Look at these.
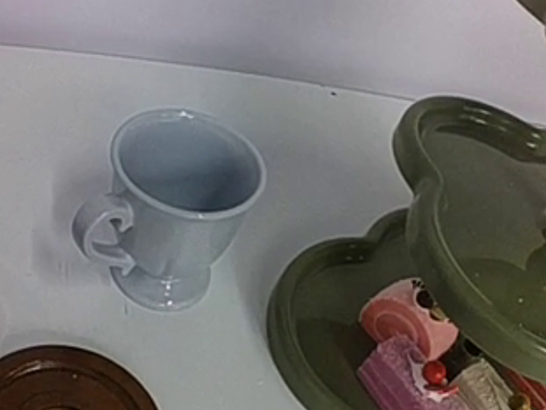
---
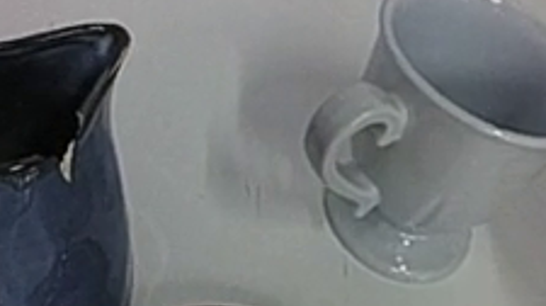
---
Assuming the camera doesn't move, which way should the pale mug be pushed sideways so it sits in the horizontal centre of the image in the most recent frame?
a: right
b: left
b
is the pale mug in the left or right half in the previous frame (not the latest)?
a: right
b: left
b
